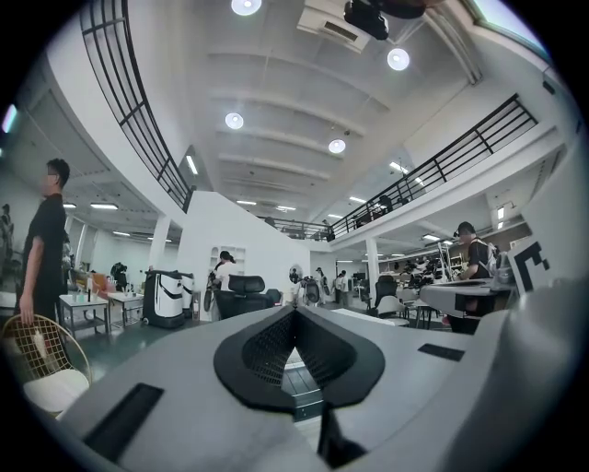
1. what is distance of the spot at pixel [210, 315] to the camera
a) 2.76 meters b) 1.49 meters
a
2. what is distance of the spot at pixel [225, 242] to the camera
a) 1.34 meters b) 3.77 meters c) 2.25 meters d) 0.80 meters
b
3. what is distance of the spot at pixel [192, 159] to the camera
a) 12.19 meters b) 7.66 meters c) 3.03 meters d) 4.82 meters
d
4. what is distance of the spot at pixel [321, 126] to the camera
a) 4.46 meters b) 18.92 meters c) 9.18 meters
a
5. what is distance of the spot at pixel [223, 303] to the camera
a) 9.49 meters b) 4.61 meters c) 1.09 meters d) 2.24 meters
c
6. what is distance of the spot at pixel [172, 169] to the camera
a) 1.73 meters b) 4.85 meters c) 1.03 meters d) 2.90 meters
d
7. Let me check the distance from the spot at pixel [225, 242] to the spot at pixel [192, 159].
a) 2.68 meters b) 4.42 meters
b
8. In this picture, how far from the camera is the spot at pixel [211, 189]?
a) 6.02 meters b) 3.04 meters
a
